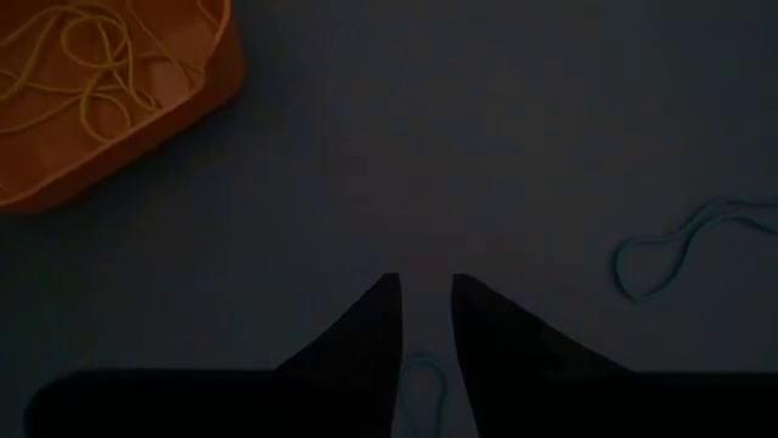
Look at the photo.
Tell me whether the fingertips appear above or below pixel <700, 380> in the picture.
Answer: In the picture, the fingertips are above pixel <700, 380>.
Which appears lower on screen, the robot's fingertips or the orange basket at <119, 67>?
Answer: In the image, the robot's fingertips appear lower than the orange basket at <119, 67>.
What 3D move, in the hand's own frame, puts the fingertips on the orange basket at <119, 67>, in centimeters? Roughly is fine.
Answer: You'd move 15 centimeters to the left, 6 centimeters up and 12 centimeters forward.
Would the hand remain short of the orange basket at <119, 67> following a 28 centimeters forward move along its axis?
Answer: No.
